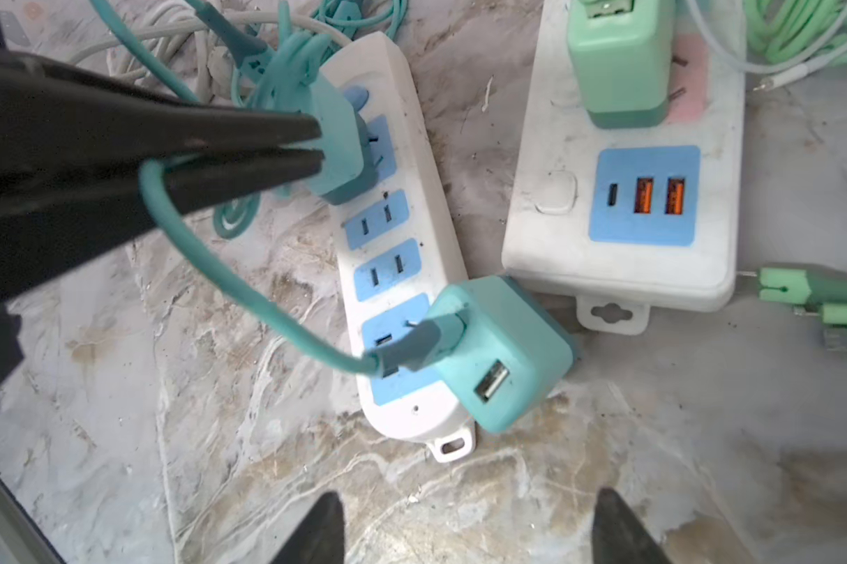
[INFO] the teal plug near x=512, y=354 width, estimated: 4.0 cm
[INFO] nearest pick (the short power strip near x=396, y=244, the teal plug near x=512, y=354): the teal plug
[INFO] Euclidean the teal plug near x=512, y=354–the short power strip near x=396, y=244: 8.8 cm
